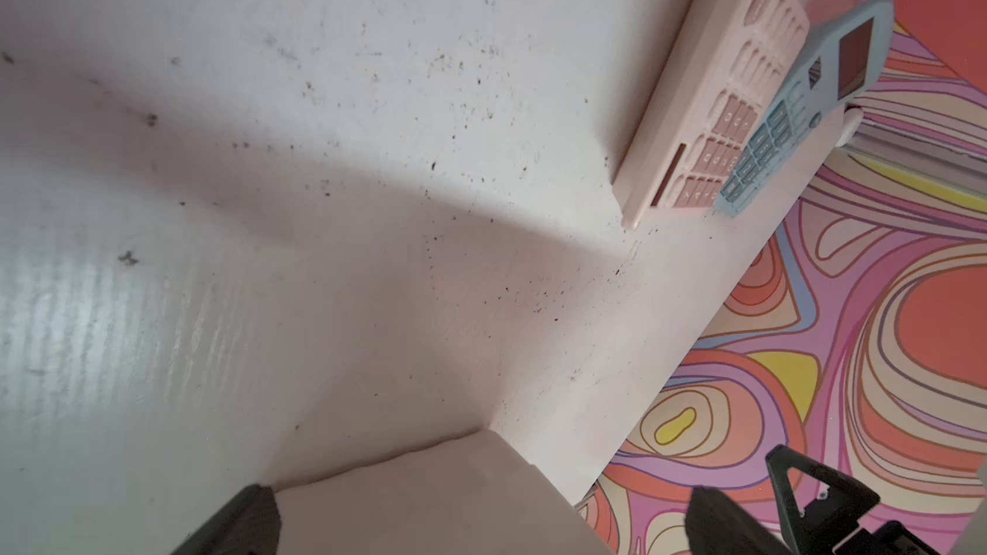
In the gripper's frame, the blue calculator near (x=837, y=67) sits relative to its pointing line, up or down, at 9.4 centimeters up.
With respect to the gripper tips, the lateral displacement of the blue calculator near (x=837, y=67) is 24.5 centimeters right.
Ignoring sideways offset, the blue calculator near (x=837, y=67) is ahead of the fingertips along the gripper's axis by 26.2 centimeters.
